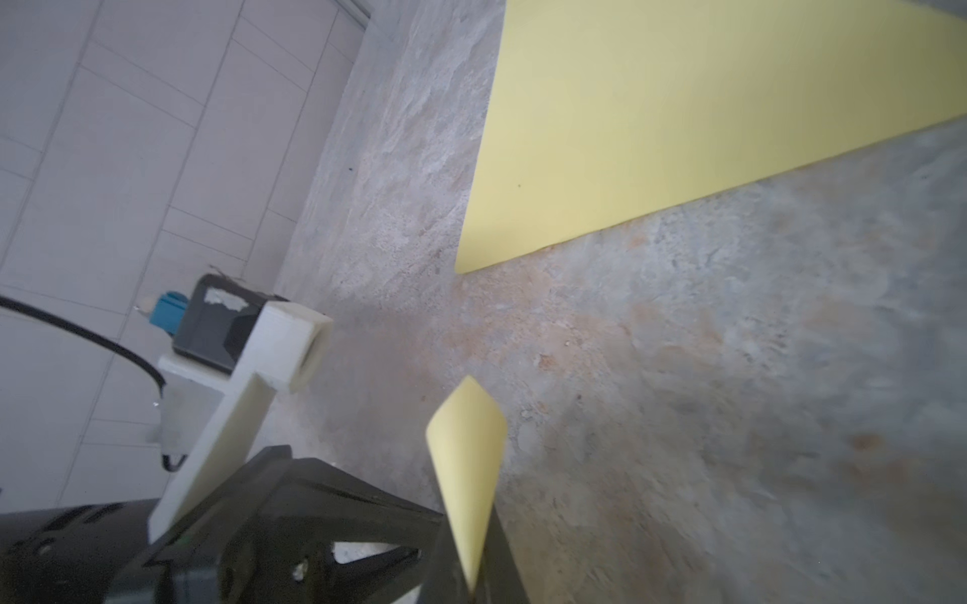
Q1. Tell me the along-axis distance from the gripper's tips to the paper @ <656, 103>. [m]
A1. 0.110

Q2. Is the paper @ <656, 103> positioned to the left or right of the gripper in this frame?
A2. right

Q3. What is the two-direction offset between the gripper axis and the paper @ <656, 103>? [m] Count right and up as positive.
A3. [0.080, 0.101]

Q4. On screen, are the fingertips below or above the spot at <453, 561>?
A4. above

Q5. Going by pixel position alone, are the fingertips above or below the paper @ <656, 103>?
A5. below

